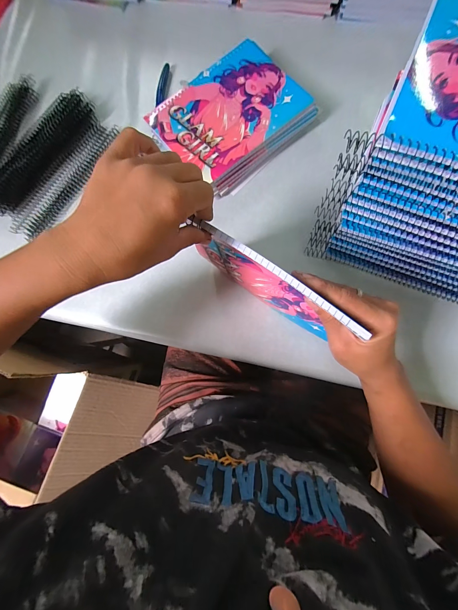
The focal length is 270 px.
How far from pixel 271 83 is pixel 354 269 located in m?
0.291

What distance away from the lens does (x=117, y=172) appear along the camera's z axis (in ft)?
0.594

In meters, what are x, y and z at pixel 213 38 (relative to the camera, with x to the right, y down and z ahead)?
(-0.027, -0.455, 0.459)

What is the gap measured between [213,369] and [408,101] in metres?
0.441

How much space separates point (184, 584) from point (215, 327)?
0.837 ft

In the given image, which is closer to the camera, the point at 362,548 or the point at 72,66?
the point at 362,548

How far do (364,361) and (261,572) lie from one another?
0.577 feet

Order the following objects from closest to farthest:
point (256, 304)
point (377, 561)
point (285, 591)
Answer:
point (285, 591)
point (377, 561)
point (256, 304)

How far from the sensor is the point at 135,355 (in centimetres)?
117.0

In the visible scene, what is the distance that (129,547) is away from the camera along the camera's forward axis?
0.164m

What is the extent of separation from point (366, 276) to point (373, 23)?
16.04 inches

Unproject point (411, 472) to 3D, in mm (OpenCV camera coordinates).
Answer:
(181, 166, 266)

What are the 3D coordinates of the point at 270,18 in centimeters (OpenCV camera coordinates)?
(6.9, -48.0, 45.1)

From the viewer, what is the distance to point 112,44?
1.519ft

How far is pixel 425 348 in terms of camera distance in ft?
1.132

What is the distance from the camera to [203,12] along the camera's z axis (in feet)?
1.519

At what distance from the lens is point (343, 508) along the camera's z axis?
22.7 cm

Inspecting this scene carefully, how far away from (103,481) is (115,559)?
0.216 feet

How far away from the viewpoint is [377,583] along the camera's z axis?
0.174 metres

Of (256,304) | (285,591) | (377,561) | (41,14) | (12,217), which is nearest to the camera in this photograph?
(285,591)

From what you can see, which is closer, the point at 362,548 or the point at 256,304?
the point at 362,548

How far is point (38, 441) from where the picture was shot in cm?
65.0
